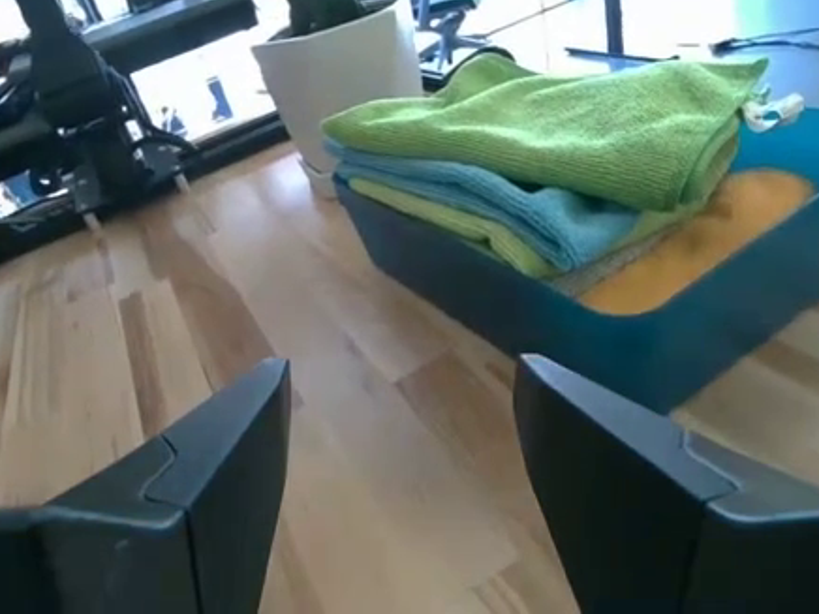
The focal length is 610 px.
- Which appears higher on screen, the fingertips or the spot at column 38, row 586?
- the fingertips
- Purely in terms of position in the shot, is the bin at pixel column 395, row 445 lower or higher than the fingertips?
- lower
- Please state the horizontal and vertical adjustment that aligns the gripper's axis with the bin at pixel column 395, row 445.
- right 1.3 centimetres and down 12.2 centimetres
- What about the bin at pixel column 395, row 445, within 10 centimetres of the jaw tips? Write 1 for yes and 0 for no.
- 0
